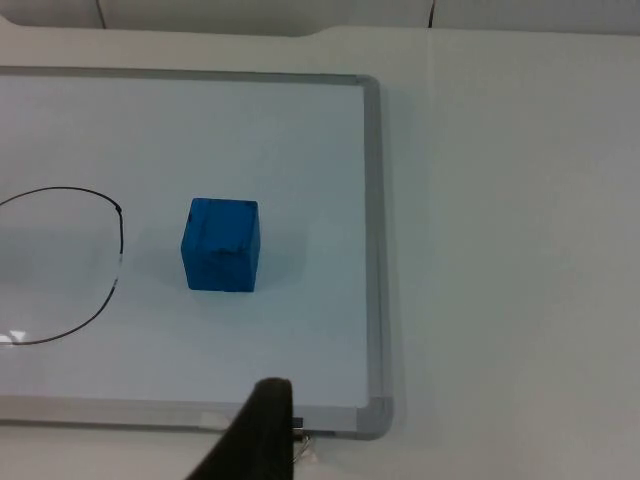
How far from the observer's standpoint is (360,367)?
0.423 meters

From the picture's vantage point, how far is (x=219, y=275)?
1.466 feet

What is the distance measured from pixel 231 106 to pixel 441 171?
0.217 meters

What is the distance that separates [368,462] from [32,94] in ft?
1.619

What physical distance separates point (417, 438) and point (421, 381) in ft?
0.136

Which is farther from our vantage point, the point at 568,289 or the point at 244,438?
the point at 568,289

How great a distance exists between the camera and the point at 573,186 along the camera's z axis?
21.39 inches

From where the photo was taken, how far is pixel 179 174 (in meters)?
0.545

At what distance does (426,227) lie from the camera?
1.684 ft

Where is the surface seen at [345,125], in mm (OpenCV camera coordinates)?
(26, -127, 588)

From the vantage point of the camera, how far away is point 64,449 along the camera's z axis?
39.2 cm

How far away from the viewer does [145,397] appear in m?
0.410

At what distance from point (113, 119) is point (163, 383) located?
0.976ft

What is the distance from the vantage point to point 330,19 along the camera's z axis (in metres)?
0.730

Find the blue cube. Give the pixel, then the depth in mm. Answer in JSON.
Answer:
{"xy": [221, 245], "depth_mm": 425}

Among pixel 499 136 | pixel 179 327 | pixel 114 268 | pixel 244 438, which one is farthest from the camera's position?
pixel 499 136

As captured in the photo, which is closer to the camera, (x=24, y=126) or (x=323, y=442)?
(x=323, y=442)

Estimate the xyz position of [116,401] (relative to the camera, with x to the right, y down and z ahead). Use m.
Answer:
(-0.135, 0.096, 0.409)
